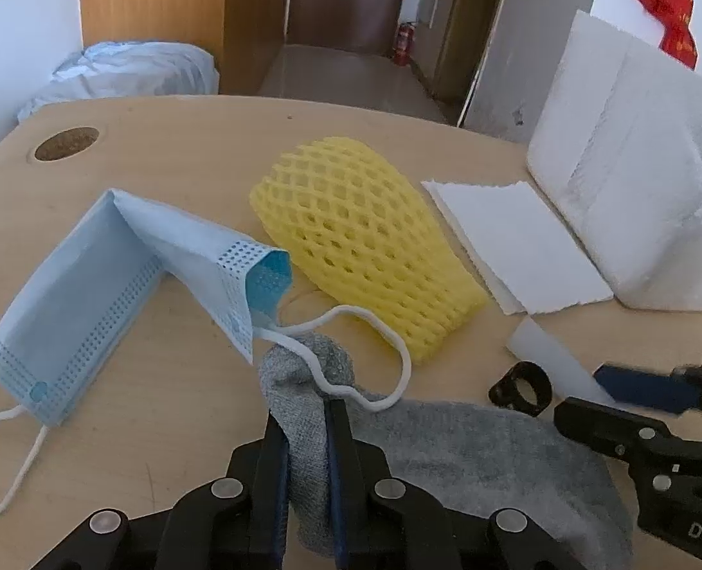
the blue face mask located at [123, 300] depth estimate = 14.2 centimetres
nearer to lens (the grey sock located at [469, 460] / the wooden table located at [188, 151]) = the grey sock
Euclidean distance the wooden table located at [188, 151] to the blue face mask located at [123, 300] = 14.8 centimetres
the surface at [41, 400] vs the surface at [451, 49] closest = the surface at [41, 400]
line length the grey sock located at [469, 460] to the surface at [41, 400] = 15.3 centimetres
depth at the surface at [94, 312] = 12.8 centimetres
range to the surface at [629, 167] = 20.8 centimetres
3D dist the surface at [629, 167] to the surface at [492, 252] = 12.2 centimetres
